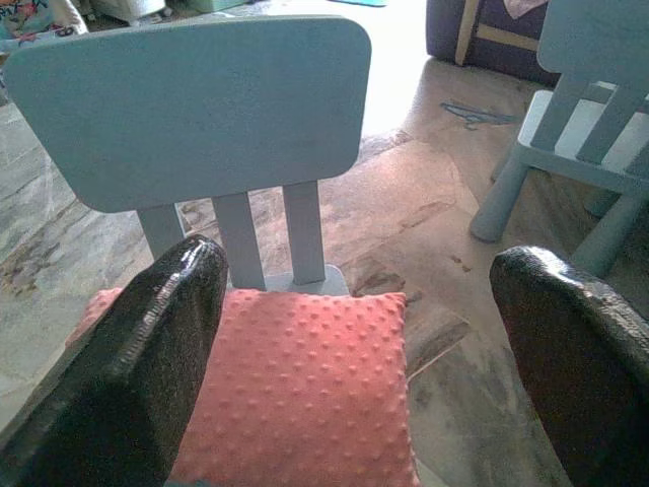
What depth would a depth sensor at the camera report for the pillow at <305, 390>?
The pillow at <305, 390> sits 0.422 meters from the camera.
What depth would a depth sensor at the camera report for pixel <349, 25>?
Pixel <349, 25> sits 0.437 meters from the camera.
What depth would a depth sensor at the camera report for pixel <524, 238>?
Pixel <524, 238> sits 1.067 meters from the camera.
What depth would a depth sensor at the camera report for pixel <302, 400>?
Pixel <302, 400> sits 0.416 meters from the camera.
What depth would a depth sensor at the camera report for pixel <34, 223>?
Pixel <34, 223> sits 1.112 meters from the camera.
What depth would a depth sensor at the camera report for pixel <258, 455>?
Pixel <258, 455> sits 0.395 meters from the camera.
